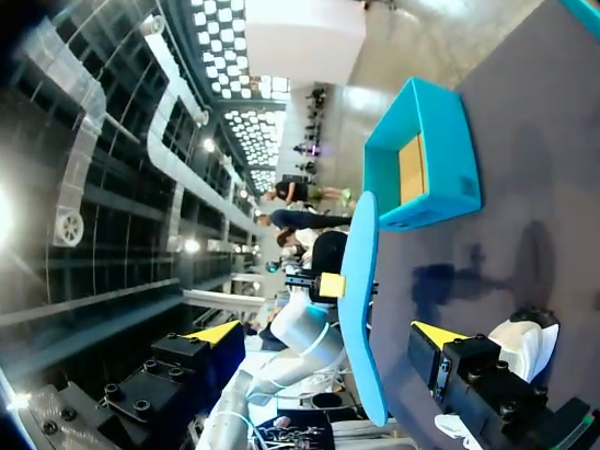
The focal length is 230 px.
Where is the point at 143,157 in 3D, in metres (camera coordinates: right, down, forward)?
(-3.818, -1.689, 4.493)

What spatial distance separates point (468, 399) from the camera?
0.042 m

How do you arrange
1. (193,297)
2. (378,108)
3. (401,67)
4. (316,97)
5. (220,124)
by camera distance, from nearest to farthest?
1. (401,67)
2. (378,108)
3. (193,297)
4. (316,97)
5. (220,124)

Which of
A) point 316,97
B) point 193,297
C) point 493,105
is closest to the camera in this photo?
point 493,105

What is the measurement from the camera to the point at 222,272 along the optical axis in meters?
7.446

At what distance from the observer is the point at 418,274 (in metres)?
0.581

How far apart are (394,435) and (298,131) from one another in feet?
25.111

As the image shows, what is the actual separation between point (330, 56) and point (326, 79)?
826 millimetres

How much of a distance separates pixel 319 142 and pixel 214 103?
12.833 ft

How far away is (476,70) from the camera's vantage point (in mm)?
322

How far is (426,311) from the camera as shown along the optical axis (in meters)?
0.511

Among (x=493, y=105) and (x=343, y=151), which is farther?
(x=343, y=151)

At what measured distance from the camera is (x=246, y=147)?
7.553 meters

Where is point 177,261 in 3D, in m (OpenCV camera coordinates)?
(-3.738, 1.016, 6.259)

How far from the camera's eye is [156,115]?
430.8cm

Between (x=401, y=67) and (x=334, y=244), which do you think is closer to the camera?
(x=334, y=244)

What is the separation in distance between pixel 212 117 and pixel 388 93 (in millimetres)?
6115

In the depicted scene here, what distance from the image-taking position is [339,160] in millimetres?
5097

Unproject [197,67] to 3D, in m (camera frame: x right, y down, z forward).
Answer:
(-3.194, -4.716, 5.214)

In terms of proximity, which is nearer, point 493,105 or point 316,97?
point 493,105

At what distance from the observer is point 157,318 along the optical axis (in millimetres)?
4751

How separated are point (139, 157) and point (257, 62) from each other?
3.662 metres

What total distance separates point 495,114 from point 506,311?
38.0 cm
